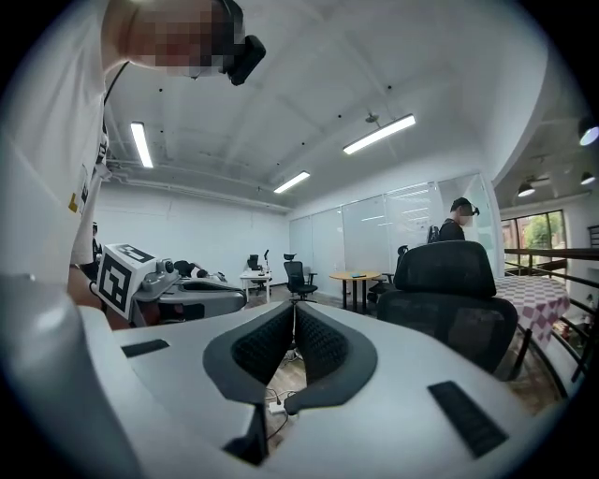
Estimate the distance from the camera to the point at 387,272.
roughly 2.65 meters
Which of the point at 196,261 and the point at 296,199 is at the front, depth-wise?
the point at 196,261
Which sits further from the lens, the point at 254,271 or the point at 407,297?
the point at 254,271
Less than 8 meters between the lens and the point at 270,199? (Y/N)
Y
5 meters: is the point at 254,298 farther than that from the camera? (Y/N)
N
